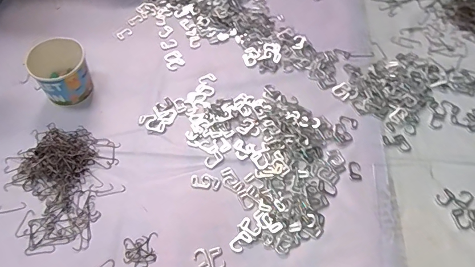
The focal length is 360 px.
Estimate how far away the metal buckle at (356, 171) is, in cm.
54.0
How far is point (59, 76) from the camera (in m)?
0.566
